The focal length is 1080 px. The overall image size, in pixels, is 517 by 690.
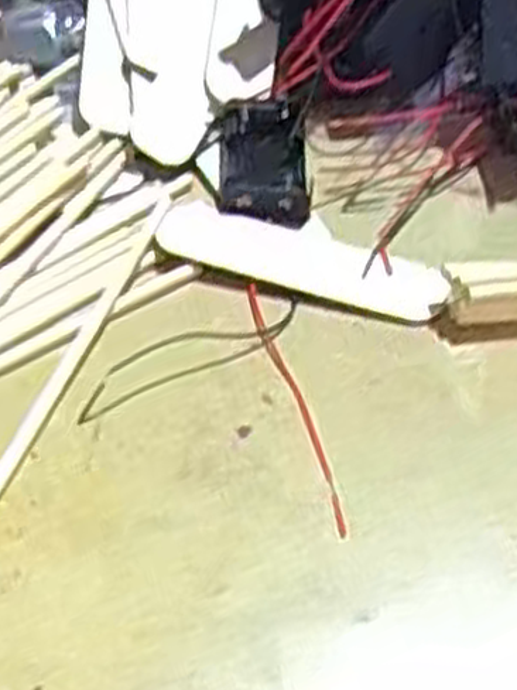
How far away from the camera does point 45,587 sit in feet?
0.99

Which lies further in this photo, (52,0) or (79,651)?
(52,0)

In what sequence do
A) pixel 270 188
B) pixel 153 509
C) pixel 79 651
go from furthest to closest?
pixel 270 188 → pixel 153 509 → pixel 79 651

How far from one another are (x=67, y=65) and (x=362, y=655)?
0.928 ft

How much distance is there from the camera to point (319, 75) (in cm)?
43.6

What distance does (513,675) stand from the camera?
11.18 inches

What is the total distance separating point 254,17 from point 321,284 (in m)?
0.13

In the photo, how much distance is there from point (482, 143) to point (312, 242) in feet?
0.28

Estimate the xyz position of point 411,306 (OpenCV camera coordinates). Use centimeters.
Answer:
(5.2, -1.3, 38.1)

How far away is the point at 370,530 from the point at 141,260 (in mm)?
136

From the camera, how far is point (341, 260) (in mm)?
394

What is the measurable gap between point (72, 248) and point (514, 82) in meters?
0.18

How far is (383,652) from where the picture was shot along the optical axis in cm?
28.8

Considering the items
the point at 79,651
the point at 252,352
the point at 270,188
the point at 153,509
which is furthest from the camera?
the point at 270,188

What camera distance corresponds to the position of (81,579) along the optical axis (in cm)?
30.3

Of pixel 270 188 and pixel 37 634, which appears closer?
pixel 37 634

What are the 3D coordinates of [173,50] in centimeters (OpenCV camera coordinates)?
(-3.5, -11.7, 44.5)

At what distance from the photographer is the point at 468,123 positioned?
440mm

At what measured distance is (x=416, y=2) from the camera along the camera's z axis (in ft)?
1.42

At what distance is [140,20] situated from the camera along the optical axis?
0.46m

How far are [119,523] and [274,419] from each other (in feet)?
0.20

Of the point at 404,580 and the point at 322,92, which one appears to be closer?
the point at 404,580

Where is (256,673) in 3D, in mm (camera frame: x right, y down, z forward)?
(0, 88, 283)
